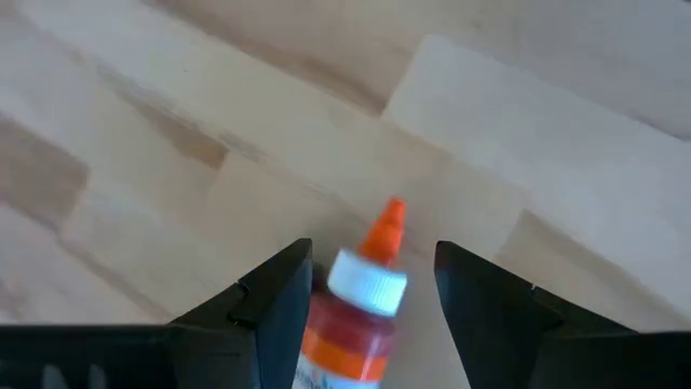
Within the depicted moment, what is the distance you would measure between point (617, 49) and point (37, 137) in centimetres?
27.2

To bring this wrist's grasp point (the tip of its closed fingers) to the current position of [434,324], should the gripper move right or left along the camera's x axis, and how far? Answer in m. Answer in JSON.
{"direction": "right", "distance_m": 0.024}

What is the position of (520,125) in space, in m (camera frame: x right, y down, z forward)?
(0.069, -0.029, 0.139)

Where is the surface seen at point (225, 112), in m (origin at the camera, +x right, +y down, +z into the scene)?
(-0.057, -0.039, 0.162)

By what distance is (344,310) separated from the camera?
0.12m

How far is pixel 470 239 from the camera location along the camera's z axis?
138mm

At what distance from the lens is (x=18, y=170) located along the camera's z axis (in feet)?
0.59

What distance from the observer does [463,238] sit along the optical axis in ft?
0.46

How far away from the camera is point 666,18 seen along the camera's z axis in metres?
0.13

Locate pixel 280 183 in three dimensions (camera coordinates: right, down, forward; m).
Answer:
(-0.030, -0.006, 0.154)

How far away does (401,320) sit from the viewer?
141 millimetres

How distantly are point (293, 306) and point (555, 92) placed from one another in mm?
129

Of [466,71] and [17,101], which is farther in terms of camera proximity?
[17,101]

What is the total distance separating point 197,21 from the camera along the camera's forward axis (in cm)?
16.9

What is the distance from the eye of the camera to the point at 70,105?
0.584 feet

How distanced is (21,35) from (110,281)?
0.14 m

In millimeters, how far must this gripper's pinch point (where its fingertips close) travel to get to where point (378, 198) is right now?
41

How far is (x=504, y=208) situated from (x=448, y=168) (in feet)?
0.09

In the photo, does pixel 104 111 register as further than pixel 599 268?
Yes

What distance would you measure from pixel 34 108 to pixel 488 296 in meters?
0.23

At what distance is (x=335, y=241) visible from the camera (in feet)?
0.49

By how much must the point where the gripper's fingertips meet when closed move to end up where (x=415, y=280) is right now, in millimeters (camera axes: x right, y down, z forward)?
(17, 14, 31)

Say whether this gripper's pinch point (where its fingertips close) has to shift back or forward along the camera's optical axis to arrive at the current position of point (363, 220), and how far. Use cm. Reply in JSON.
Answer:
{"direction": "forward", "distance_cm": 3.7}

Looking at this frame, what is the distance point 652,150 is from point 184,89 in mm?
200

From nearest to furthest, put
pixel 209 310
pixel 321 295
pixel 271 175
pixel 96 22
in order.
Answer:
pixel 209 310 → pixel 321 295 → pixel 271 175 → pixel 96 22

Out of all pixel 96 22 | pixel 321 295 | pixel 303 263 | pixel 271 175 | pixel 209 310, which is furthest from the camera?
pixel 96 22

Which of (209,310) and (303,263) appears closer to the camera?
(209,310)
